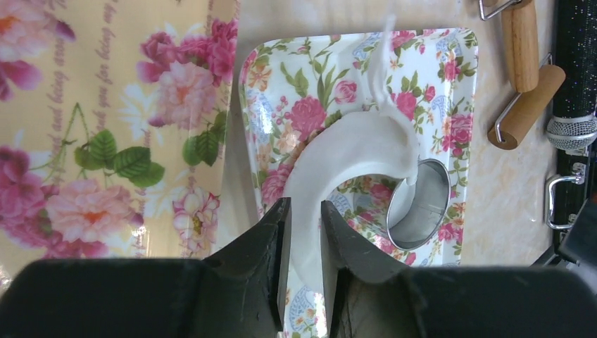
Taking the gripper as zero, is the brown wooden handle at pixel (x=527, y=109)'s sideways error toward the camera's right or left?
right
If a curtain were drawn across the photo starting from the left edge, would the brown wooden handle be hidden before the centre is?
no
